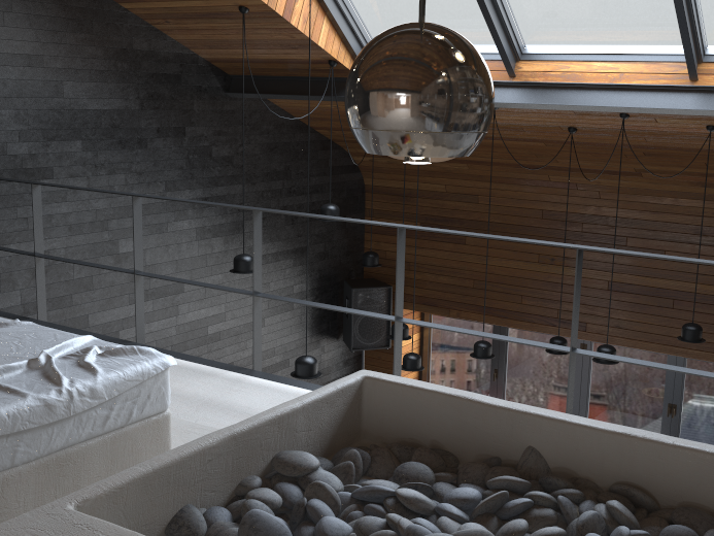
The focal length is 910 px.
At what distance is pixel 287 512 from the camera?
8.78 feet

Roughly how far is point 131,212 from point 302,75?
1786 mm

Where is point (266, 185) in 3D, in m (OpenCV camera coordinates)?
(-0.85, -0.78, 8.68)

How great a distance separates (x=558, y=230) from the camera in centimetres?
888

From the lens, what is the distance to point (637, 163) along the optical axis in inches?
306

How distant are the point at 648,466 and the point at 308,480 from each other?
100 centimetres

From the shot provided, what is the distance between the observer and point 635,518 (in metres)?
2.46

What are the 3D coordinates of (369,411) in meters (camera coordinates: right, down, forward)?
(0.04, 0.50, 3.19)

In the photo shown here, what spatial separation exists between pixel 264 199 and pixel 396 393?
576 centimetres

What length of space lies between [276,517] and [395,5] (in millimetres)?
5088

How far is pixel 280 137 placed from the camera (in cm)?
877

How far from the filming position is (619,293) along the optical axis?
862cm

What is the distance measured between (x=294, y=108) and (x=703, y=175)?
3.74 m

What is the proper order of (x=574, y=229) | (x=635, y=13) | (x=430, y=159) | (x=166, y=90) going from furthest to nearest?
(x=574, y=229)
(x=166, y=90)
(x=635, y=13)
(x=430, y=159)

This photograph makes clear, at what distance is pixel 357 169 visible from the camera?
9904 mm

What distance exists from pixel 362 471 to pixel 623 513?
0.84 meters

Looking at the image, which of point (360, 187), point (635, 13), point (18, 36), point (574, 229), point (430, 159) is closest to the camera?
point (430, 159)

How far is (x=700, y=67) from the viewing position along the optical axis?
19.4ft

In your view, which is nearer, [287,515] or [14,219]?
[287,515]

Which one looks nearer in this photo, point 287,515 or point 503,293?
point 287,515

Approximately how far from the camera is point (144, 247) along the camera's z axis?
24.6 feet

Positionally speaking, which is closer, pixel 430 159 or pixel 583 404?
pixel 430 159

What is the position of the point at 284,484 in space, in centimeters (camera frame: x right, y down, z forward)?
(-21, 63, 269)
